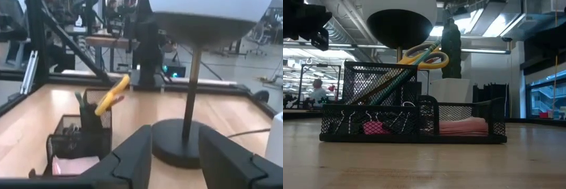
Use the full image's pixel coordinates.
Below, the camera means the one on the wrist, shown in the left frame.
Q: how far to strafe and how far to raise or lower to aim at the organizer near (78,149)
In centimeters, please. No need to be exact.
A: Left: 14 cm; down: 14 cm
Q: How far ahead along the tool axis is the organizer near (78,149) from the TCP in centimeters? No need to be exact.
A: 21 cm
